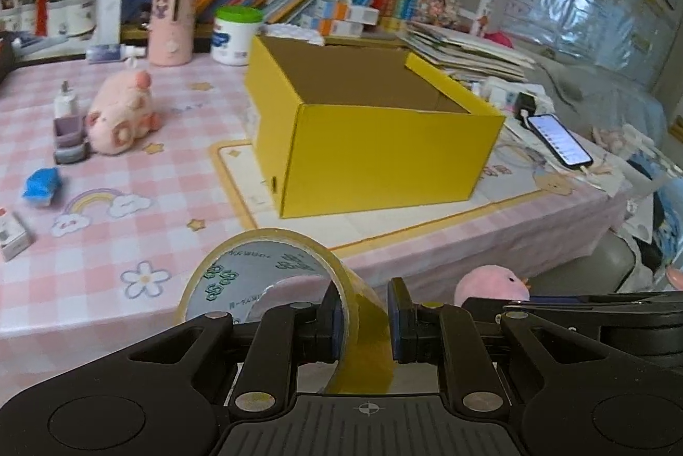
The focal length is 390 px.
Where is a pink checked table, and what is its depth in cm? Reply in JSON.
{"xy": [109, 251], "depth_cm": 27.4}
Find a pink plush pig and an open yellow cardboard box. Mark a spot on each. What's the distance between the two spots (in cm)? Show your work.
Pink plush pig: pixel (122, 113), depth ~ 36.1 cm
Open yellow cardboard box: pixel (375, 132), depth ~ 35.1 cm
Offset in the image plane ~ 28.0 cm
Depth offset = 36.1 - 35.1 = 1.0 cm
Straight-line distance = sqrt(offset in the image plane**2 + depth offset**2) = sqrt(28.0**2 + 1.0**2) = 28.0 cm
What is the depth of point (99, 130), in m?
0.345
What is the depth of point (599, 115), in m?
1.807
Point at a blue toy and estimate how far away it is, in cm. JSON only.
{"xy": [44, 186], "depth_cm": 27.1}
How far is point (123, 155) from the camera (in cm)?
38.2
